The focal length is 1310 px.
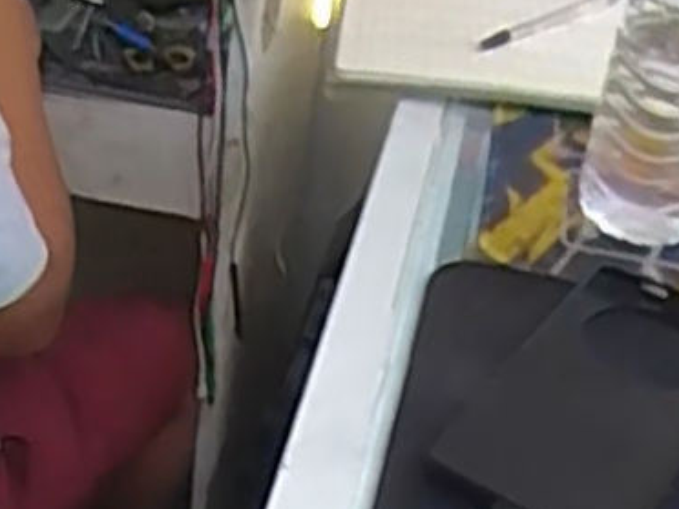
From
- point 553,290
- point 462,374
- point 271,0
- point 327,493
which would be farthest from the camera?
point 271,0

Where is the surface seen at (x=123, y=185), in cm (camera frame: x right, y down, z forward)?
(-21.1, -6.8, 127.1)

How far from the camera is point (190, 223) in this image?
129.8 centimetres

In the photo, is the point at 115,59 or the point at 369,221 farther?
the point at 115,59

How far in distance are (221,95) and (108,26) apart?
0.189 m

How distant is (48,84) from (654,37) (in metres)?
0.786

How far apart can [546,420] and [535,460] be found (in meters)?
0.026

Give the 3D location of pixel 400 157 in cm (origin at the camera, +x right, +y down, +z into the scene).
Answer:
(3.0, -4.8, 64.9)

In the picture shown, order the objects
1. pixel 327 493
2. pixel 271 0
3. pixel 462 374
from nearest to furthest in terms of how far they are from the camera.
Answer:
pixel 327 493
pixel 462 374
pixel 271 0

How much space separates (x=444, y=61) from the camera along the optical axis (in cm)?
75.3

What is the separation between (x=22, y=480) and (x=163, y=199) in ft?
1.010

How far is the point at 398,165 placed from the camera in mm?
641

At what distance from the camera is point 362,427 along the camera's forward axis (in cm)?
48.3

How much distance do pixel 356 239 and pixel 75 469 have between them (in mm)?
635

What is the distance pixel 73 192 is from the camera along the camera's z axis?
128.4 centimetres

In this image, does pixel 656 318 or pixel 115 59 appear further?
pixel 115 59

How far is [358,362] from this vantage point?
1.672 ft

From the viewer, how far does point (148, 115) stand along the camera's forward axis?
1.230m

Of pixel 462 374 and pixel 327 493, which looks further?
pixel 462 374

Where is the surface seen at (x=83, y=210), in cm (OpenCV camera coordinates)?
(-25.6, -4.4, 130.3)

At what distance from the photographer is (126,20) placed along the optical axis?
135.3cm

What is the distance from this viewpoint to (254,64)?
1.259 metres

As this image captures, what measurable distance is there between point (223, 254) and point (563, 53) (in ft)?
1.876
